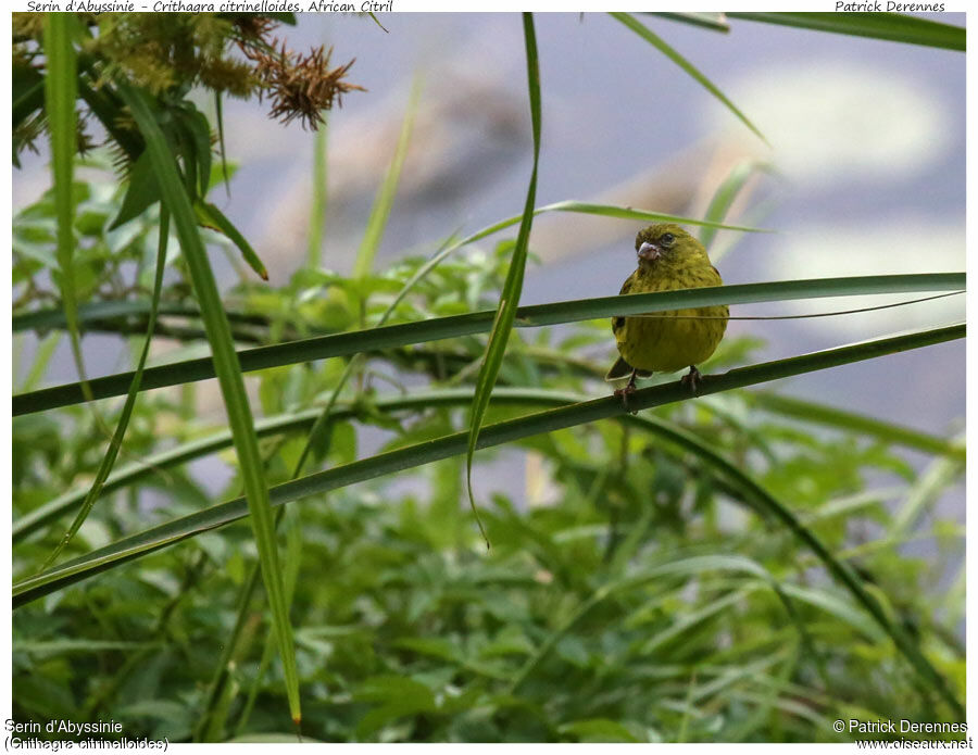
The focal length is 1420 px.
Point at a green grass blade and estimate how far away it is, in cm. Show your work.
Position in the image: (481, 325)
Endpoints: (12, 403), (957, 273)
Size in pixels = √((957 − 12)² + (403 − 273)²) = 954 px
Actual size ≈ 44.0 cm
Depth = focal length × actual size / size in pixels = 1420 × 44.0 / 954 = 65.5 cm
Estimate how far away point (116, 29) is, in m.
0.641
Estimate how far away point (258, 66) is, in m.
0.680
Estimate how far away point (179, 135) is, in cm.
68.3
